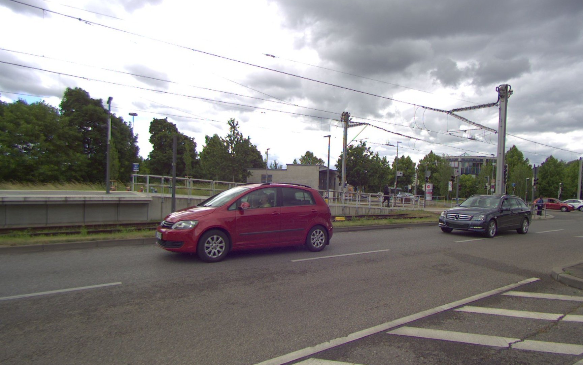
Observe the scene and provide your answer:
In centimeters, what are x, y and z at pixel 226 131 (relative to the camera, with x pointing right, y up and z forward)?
(-679, 505, 3472)

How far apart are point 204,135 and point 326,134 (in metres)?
22.1

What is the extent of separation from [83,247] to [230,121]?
27.8 metres

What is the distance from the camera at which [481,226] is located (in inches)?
453

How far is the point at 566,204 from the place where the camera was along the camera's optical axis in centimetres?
3862

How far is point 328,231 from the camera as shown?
26.8 ft

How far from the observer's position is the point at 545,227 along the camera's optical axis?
1447cm

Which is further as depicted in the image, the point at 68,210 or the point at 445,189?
the point at 445,189

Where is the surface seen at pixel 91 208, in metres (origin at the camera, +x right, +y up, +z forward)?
(-8.18, -1.01, 13.59)

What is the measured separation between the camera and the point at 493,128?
21.2 m

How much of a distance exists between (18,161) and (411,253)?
3375 centimetres

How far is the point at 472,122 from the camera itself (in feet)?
73.4

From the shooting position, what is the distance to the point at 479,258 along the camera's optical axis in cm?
733

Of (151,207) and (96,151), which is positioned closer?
(151,207)

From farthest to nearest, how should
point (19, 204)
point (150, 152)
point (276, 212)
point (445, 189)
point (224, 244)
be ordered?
point (445, 189), point (150, 152), point (19, 204), point (276, 212), point (224, 244)

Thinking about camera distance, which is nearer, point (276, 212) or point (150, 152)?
point (276, 212)

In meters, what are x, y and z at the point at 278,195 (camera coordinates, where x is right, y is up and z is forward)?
(-0.35, -0.33, 8.60)

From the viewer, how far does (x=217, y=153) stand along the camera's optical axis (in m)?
34.1

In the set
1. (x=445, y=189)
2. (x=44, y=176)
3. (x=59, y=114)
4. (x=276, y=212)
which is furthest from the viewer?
(x=445, y=189)

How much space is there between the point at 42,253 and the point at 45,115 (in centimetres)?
2870

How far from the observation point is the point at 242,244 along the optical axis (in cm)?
678

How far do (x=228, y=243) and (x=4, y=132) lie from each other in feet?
105

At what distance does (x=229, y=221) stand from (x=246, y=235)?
1.55 feet
